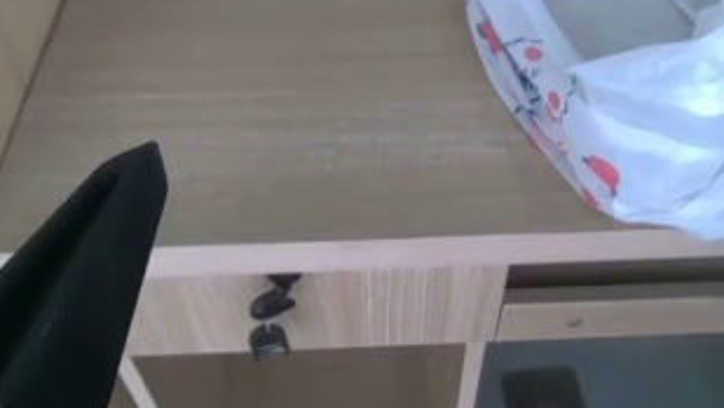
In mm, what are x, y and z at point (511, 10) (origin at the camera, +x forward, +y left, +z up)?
(464, -92, 117)

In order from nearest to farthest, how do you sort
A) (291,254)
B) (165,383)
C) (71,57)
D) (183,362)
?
(291,254) < (71,57) < (165,383) < (183,362)

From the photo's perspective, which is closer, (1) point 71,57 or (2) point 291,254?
(2) point 291,254

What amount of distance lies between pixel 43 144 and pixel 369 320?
9.23 inches

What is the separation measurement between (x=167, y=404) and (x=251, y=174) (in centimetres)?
29.1

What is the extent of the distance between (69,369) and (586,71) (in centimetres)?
33.7

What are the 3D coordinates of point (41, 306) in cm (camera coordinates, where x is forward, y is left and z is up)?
(9.7, 4.0, -1.3)

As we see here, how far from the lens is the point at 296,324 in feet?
1.665

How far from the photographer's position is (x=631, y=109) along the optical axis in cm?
37.4

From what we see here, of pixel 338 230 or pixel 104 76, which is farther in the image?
pixel 104 76

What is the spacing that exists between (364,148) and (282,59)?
3.94 inches

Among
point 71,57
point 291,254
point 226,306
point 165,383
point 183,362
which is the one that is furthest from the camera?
point 183,362

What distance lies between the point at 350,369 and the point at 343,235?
1.877 ft

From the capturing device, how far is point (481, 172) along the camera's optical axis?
0.462 m

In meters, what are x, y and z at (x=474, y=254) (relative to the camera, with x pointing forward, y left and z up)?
(0.439, -0.065, -0.030)

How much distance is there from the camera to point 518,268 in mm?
513

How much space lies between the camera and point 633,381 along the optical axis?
108.6 cm

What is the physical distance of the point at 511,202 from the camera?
44.7cm

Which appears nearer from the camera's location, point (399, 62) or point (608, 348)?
point (399, 62)

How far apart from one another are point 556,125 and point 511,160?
0.044 metres

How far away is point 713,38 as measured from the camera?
0.340 meters

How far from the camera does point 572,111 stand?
0.409 meters

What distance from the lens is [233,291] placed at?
1.549ft
